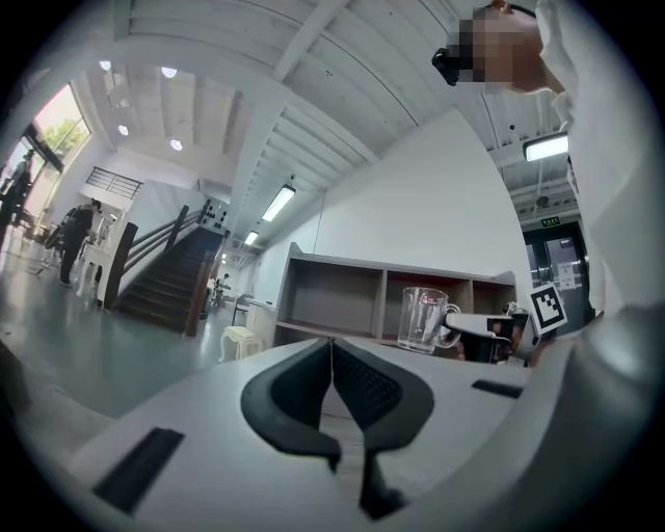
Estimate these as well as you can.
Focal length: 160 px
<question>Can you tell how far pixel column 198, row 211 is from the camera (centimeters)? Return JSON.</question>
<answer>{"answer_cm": 461.8}</answer>
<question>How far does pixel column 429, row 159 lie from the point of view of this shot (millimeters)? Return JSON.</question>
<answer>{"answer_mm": 1012}</answer>
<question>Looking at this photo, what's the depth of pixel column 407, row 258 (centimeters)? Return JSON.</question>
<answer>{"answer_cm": 99.5}</answer>
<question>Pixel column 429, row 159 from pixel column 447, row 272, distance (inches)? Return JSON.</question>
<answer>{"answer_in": 44.0}</answer>
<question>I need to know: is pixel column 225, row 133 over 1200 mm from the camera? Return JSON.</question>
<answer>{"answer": true}</answer>
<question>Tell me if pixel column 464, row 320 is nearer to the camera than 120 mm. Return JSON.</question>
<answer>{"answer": false}</answer>
